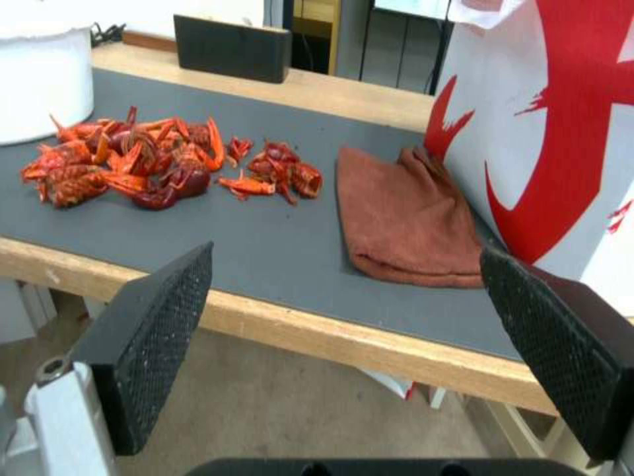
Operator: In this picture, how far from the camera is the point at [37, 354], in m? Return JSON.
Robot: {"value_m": 1.095}
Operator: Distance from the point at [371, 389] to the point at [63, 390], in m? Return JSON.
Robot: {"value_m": 1.202}
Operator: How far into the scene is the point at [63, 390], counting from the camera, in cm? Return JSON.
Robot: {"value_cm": 6.0}
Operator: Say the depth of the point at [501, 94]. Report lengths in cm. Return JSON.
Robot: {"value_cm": 32.7}
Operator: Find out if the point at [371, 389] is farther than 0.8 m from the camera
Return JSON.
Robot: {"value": true}
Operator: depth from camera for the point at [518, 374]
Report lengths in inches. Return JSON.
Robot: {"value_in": 9.3}
